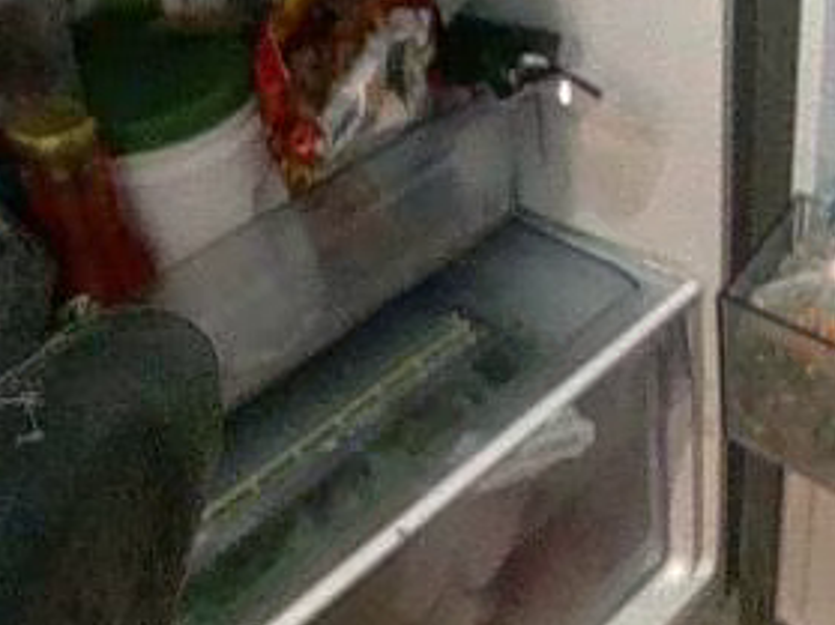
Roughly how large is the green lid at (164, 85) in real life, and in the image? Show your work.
True size ~ 7.8 cm
Opposite edges: (85, 85), (249, 85)
Size in the image = 249 - 85 = 164 px
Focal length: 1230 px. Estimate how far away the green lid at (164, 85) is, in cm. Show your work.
Distance from the camera = focal length * true size / size in the image = 1230 * 7.8 / 164 = 58.5 cm
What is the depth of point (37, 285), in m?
0.56
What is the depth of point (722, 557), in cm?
87.6
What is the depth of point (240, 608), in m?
0.59
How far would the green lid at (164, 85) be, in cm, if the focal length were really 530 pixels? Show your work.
Distance from the camera = focal length * true size / size in the image = 530 * 7.8 / 164 = 25.2 cm
